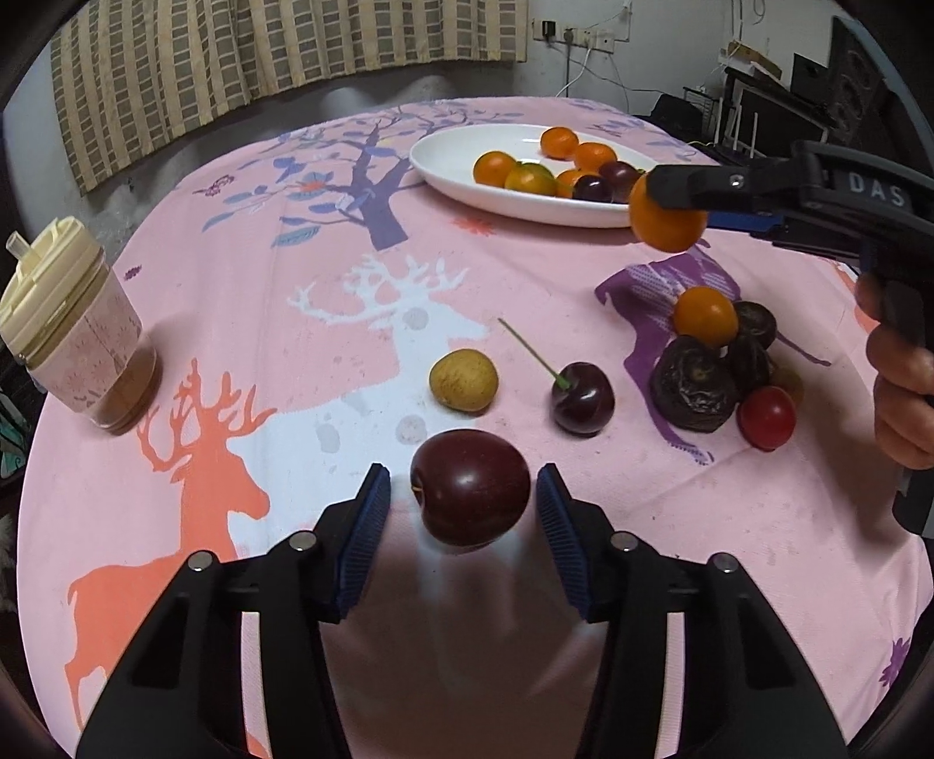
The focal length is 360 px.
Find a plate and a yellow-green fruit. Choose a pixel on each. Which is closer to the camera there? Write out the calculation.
Plate: at (445, 156), depth ≈ 30.6 cm
Yellow-green fruit: at (462, 380), depth ≈ 13.9 cm
Compare the depths: 13.9 < 30.6
Closer to the camera: yellow-green fruit
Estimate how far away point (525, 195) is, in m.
0.201
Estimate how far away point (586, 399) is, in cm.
13.0
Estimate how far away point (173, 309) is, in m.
0.201
